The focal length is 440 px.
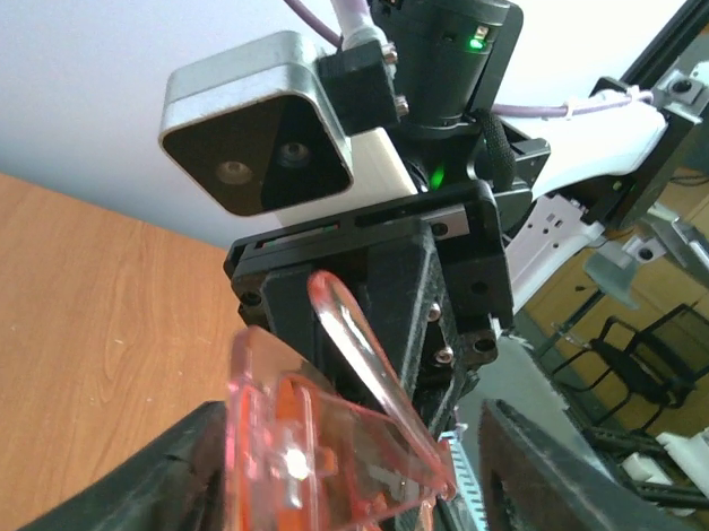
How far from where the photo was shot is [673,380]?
8.939 ft

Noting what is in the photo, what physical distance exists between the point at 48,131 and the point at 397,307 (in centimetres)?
65.2

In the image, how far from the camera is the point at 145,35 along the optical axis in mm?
554

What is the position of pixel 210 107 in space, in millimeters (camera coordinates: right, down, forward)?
(-34, -37, 103)

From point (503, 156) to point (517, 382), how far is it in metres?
0.764

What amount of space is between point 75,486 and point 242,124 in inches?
13.59

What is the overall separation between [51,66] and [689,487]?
1.311 m

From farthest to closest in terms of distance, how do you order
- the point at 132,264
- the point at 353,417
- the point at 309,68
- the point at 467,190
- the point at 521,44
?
the point at 521,44
the point at 132,264
the point at 467,190
the point at 309,68
the point at 353,417

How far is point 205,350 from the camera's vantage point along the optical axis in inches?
19.80

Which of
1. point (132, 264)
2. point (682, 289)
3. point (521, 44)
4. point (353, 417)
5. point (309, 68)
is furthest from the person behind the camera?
point (682, 289)

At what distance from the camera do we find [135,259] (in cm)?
56.0

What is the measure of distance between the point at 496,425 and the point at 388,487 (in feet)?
0.079

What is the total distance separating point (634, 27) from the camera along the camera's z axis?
714mm

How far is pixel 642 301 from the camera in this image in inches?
119.36

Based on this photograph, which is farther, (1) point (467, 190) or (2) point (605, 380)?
(2) point (605, 380)

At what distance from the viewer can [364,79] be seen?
108mm

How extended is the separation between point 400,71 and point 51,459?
366mm

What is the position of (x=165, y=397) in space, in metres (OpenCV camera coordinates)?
(-0.184, 0.128, 0.425)

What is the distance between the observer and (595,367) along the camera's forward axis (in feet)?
9.962

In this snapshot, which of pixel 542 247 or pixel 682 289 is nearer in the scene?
pixel 542 247

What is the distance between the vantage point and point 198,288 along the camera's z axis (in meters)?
0.584

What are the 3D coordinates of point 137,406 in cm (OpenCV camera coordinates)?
(-20.0, 13.0, 40.1)

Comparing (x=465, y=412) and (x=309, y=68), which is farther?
(x=465, y=412)
